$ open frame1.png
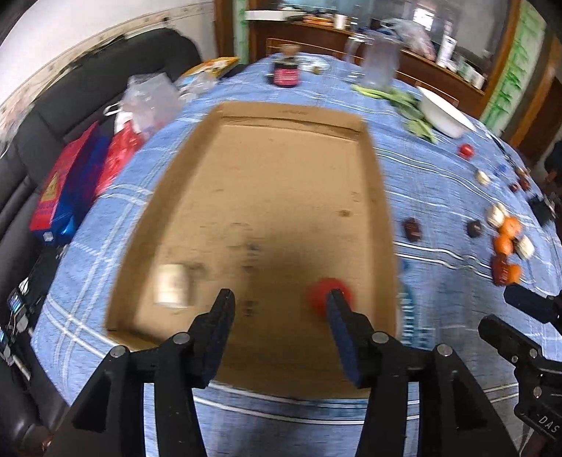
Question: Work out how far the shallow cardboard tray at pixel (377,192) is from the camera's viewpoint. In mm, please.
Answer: 209 mm.

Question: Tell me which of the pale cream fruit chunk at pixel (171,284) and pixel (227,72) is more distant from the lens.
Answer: Pixel (227,72).

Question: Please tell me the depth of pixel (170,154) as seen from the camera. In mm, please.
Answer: 250 mm.

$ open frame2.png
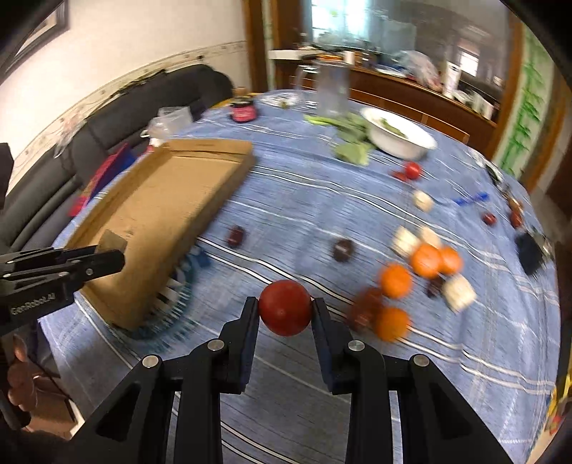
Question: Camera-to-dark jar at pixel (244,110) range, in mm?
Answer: 429 mm.

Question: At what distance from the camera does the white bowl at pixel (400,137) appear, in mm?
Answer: 286 mm.

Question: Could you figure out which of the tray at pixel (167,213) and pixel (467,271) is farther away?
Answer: The tray at pixel (167,213).

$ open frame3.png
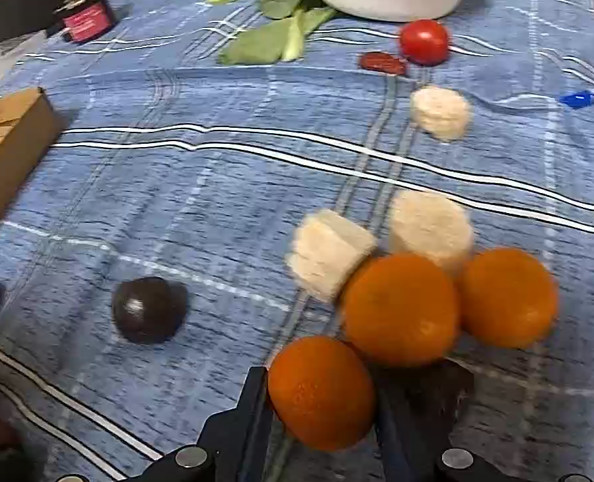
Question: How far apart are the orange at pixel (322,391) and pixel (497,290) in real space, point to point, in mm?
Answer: 60 mm.

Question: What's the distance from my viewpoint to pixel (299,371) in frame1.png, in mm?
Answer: 141 mm.

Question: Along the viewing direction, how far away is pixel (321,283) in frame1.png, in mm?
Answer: 157 mm.

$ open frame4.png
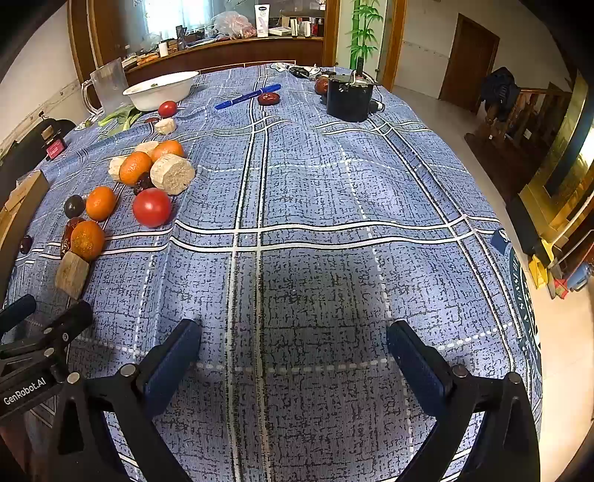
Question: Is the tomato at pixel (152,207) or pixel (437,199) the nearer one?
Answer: The tomato at pixel (152,207).

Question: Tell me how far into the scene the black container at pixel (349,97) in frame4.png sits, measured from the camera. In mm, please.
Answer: 216 mm.

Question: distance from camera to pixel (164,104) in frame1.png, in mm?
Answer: 579 mm.

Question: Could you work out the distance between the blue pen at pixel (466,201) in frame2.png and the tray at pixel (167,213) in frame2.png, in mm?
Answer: 480 mm.

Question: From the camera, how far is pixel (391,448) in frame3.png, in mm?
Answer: 85 mm.

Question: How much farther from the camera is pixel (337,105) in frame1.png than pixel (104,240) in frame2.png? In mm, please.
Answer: 212 mm.

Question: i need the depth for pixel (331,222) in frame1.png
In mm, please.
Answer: 212 mm.

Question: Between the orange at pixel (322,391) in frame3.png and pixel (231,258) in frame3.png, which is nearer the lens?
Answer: The orange at pixel (322,391) in frame3.png.

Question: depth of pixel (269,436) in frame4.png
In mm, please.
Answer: 81 mm.

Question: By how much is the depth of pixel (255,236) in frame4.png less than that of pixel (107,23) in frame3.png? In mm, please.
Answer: 249 mm.

